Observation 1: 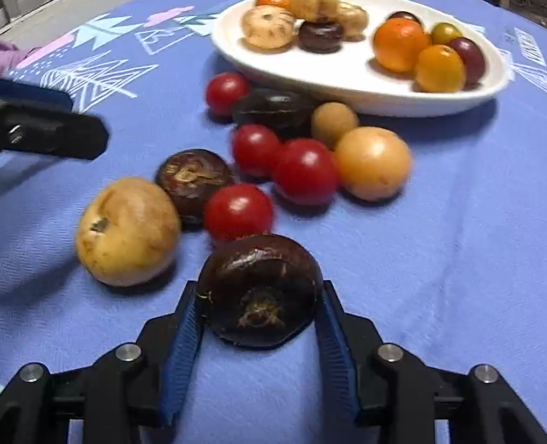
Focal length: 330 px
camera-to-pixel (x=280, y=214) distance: 15.7 cm.
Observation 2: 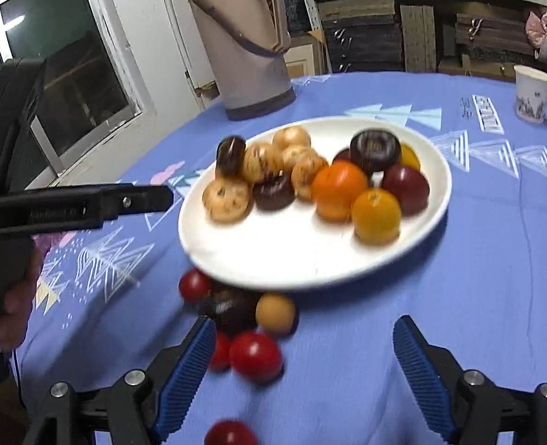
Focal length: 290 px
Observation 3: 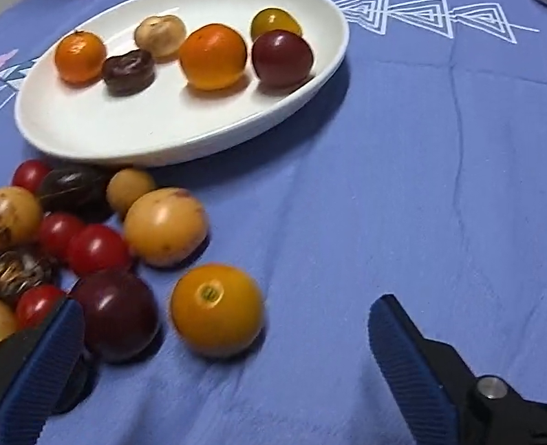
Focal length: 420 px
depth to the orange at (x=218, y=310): 15.0 cm.
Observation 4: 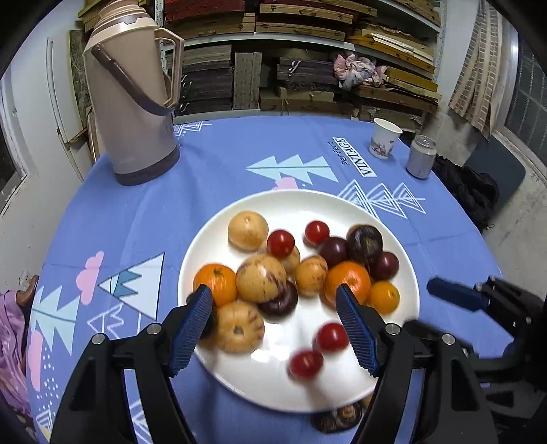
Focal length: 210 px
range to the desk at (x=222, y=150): 41.1 cm.
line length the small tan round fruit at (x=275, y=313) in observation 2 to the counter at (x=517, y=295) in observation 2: 16.9 cm.
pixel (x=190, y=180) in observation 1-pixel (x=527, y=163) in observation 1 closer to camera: Pixel (x=190, y=180) in observation 1.
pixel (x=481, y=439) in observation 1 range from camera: 4.8 cm.
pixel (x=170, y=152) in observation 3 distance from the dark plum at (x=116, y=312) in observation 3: 9.1 cm.
